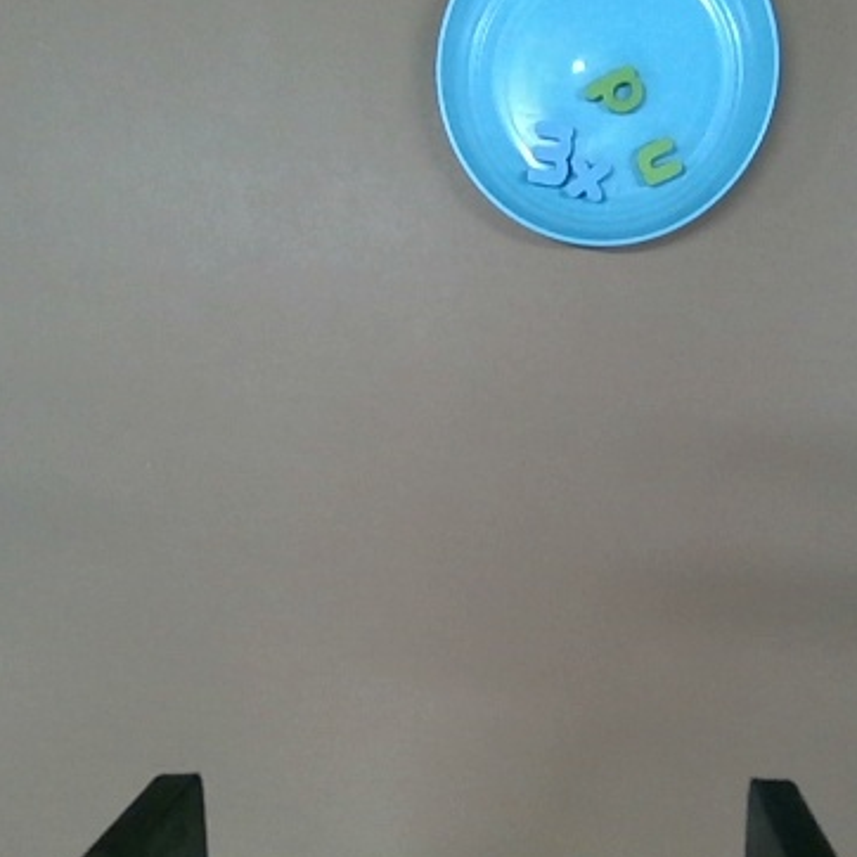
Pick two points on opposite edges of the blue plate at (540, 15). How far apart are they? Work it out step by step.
True span: about 19.9 cm
Opposite edges: (436, 76), (780, 76)
Span in pixels = 780 - 436 = 344 px
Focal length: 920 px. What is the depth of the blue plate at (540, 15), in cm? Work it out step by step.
Distance = focal length * true span / span in pixels = 920 * 19.9 / 344 = 53.2 cm
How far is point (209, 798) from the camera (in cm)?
66.6
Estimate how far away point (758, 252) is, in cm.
57.0
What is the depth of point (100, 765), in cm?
66.5
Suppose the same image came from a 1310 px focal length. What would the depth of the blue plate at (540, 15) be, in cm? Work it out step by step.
Distance = focal length * true span / span in pixels = 1310 * 19.9 / 344 = 75.8 cm
